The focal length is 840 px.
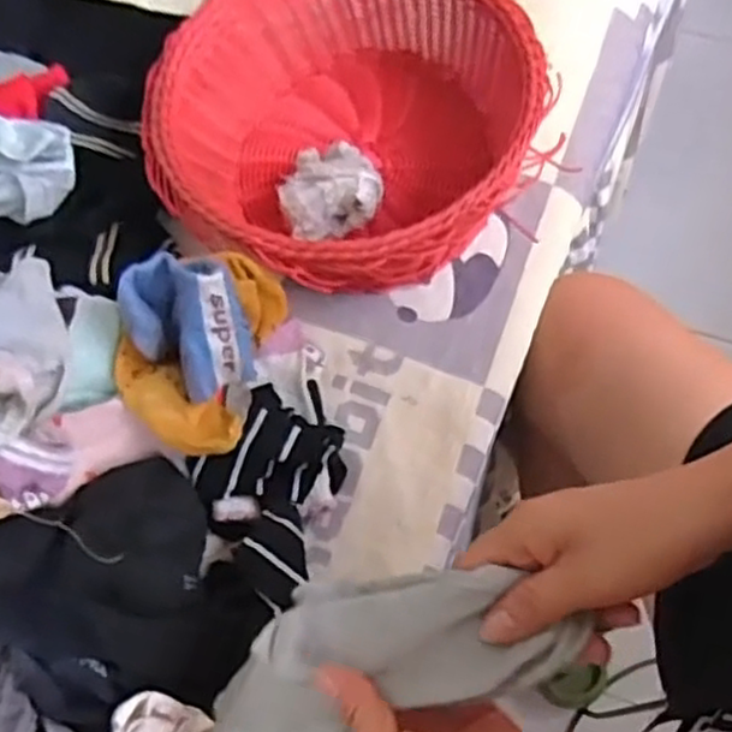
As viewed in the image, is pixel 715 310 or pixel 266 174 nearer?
pixel 266 174

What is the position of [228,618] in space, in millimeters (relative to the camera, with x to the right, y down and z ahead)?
(-85, 158, 506)

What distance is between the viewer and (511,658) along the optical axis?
1.186 ft

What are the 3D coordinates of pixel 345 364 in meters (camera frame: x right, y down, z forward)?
(-0.014, 0.002, 0.641)

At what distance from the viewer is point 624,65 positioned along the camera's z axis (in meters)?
0.75

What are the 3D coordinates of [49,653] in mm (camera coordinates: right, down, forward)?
(-190, 174, 492)

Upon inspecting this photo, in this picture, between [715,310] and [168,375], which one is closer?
[168,375]

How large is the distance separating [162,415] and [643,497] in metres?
0.30

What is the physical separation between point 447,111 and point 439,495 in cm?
32.8

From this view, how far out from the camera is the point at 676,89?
4.291 feet

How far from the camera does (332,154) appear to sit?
67.1 centimetres

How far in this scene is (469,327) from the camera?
0.65 metres

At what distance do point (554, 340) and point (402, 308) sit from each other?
12.7 centimetres

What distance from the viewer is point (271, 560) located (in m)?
0.52

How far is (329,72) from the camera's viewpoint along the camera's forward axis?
2.487 ft

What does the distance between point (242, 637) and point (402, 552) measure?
0.441 ft

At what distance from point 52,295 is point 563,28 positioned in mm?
493

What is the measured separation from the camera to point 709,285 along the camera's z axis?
4.357 feet

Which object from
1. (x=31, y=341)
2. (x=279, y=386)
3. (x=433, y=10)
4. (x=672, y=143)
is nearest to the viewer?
(x=31, y=341)

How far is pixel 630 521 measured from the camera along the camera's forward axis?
344 mm

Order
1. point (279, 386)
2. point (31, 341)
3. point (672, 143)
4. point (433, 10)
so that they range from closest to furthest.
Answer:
point (31, 341), point (279, 386), point (433, 10), point (672, 143)

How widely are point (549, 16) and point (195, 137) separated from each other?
1.070ft
